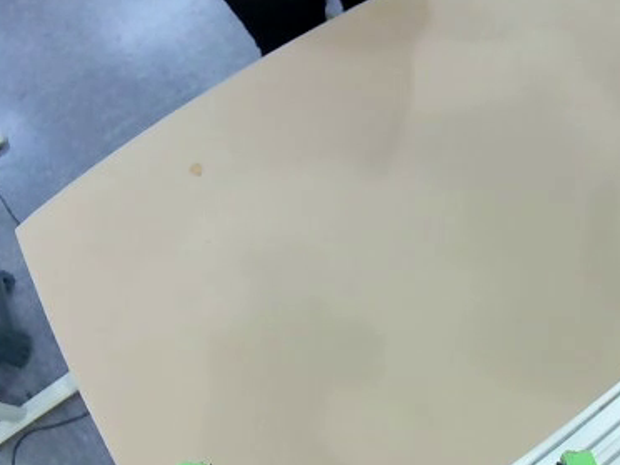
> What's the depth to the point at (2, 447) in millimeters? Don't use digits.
One thousand five hundred eighty-five millimetres.
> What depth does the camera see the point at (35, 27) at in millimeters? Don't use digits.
Two thousand two hundred eighty millimetres.
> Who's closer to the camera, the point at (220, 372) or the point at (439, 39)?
The point at (220, 372).
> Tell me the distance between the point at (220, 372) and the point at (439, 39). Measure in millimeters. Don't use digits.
Five hundred eleven millimetres.
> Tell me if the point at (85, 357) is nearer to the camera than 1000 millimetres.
Yes.
